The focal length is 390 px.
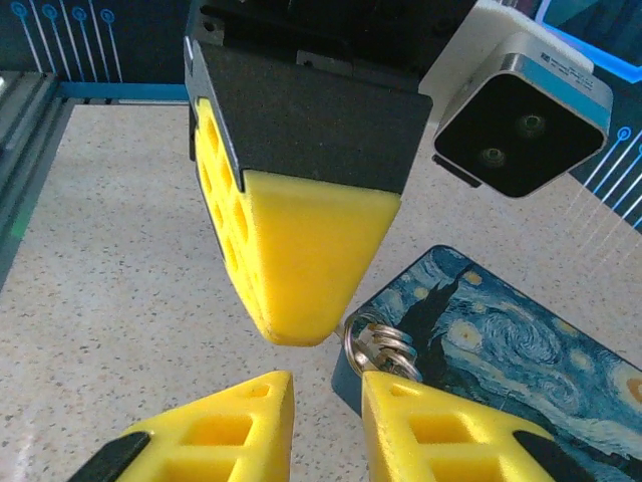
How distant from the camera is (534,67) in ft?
0.376

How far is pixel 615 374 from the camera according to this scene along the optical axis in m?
0.247

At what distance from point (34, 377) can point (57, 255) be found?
12.1 cm

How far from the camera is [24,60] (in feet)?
1.923

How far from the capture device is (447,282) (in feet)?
0.940

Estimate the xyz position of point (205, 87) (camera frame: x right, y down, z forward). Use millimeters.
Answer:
(-27, -36, 89)

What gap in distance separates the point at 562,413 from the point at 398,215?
0.909 ft

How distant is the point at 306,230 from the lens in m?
0.082

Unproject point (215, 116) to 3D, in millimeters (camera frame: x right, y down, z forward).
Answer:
(-23, -28, 86)

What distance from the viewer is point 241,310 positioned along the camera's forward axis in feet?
1.100

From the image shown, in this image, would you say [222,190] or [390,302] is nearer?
[222,190]

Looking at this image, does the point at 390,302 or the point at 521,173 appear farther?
the point at 390,302

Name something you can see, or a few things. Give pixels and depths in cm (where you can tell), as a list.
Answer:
- swirl painting (502, 341): 25.5 cm
- key ring (376, 346)

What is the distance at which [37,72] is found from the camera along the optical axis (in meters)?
0.599

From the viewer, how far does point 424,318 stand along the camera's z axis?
260mm

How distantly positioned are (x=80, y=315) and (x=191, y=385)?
11.1cm

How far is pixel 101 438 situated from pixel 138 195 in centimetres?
25.7

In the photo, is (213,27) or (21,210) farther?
(21,210)
